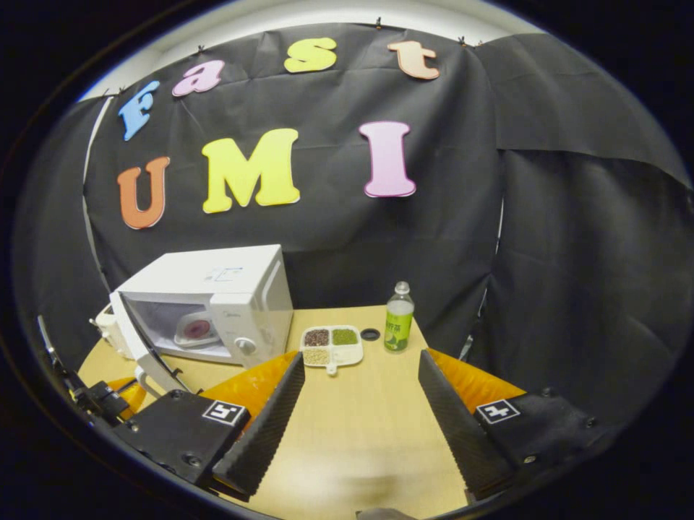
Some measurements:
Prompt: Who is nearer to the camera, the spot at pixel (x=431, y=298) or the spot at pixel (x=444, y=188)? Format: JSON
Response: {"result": "spot at pixel (x=444, y=188)"}

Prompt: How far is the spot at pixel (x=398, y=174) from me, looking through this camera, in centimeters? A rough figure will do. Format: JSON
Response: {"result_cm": 71}

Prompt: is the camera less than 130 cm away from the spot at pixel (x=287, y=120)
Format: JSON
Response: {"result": true}

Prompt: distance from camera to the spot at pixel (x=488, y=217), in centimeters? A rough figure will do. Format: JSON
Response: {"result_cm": 75}

